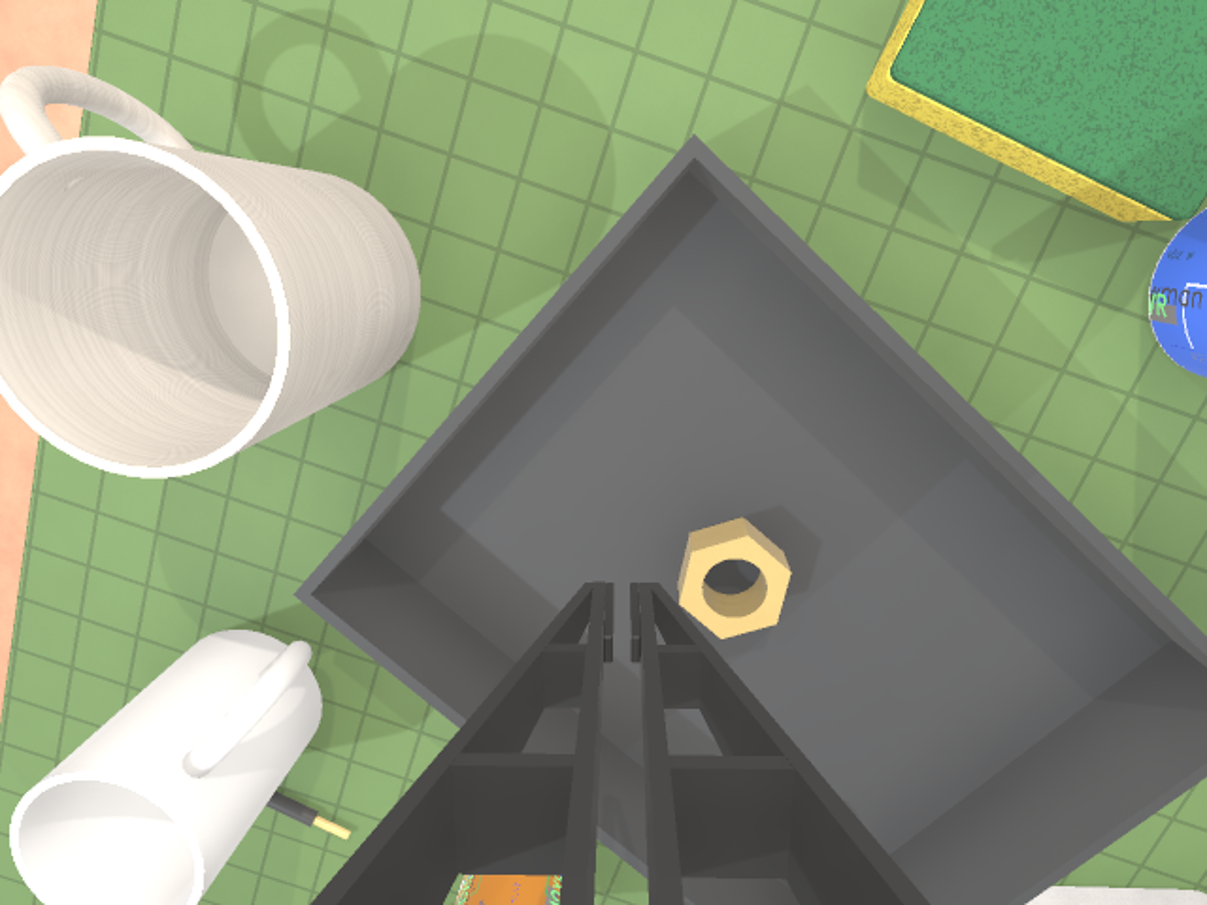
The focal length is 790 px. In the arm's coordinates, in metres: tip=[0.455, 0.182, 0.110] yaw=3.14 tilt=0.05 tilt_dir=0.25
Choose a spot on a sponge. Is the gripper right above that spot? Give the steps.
Sponge: at (1064, 93)
Spot straight below the gripper: (642, 406)
Error right in the picture: about 0.127 m
Error up in the picture: about 0.104 m
Picture right, in the arm's axes = (cos(yaw), sin(yaw)) = (cos(3.14), sin(3.14)) = (-1.000, 0.002)
Picture up, in the arm's axes = (-sin(yaw), cos(yaw)) = (-0.002, -1.000)
Move = error right * picture right + error up * picture up = 0.127 * (-1.000, 0.002) + 0.104 * (-0.002, -1.000) = (-0.127, -0.104) m
New position = tip + move = (0.455, 0.182) + (-0.127, -0.104) = (0.328, 0.078) m
Distance to move = sqrt((-0.127)^2 + (-0.104)^2) = 0.164 m
Lined up (within 0.02 m)? 0.164 >= 0.02, so no
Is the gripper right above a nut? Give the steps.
Nut: at (732, 606)
Spot straight below the gripper: (642, 406)
Error right in the picture: about 0.037 m
Error up in the picture: about -0.079 m
Picture right, in the arm's axes = (cos(yaw), sin(yaw)) = (cos(3.14), sin(3.14)) = (-1.000, 0.002)
Picture up, in the arm's axes = (-sin(yaw), cos(yaw)) = (-0.002, -1.000)
Move = error right * picture right + error up * picture up = 0.037 * (-1.000, 0.002) + (-0.079) * (-0.002, -1.000) = (-0.037, 0.079) m
New position = tip + move = (0.455, 0.182) + (-0.037, 0.079) = (0.418, 0.261) m
Distance to move = sqrt((-0.037)^2 + 0.079^2) = 0.087 m
Lined up (within 0.02 m)? 0.087 >= 0.02, so no
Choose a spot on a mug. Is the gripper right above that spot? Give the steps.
Mug: at (180, 287)
Spot straight below the gripper: (642, 406)
Error right in the picture: about -0.167 m
Error up in the picture: about 0.047 m
Picture right, in the arm's axes = (cos(yaw), sin(yaw)) = (cos(3.14), sin(3.14)) = (-1.000, 0.002)
Picture up, in the arm's axes = (-sin(yaw), cos(yaw)) = (-0.002, -1.000)
Move = error right * picture right + error up * picture up = -0.167 * (-1.000, 0.002) + 0.047 * (-0.002, -1.000) = (0.167, -0.047) m
New position = tip + move = (0.455, 0.182) + (0.167, -0.047) = (0.622, 0.135) m
Distance to move = sqrt(0.167^2 + (-0.047)^2) = 0.173 m
Lined up (within 0.02 m)? 0.173 >= 0.02, so no
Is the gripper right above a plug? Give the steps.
Plug: at (304, 815)
Spot straight below the gripper: (642, 406)
Error right in the picture: about -0.156 m
Error up in the picture: about -0.195 m
Picture right, in the arm's axes = (cos(yaw), sin(yaw)) = (cos(3.14), sin(3.14)) = (-1.000, 0.002)
Picture up, in the arm's axes = (-sin(yaw), cos(yaw)) = (-0.002, -1.000)
Move = error right * picture right + error up * picture up = -0.156 * (-1.000, 0.002) + (-0.195) * (-0.002, -1.000) = (0.156, 0.195) m
New position = tip + move = (0.455, 0.182) + (0.156, 0.195) = (0.611, 0.377) m
Distance to move = sqrt(0.156^2 + 0.195^2) = 0.250 m
Lined up (within 0.02 m)? 0.250 >= 0.02, so no
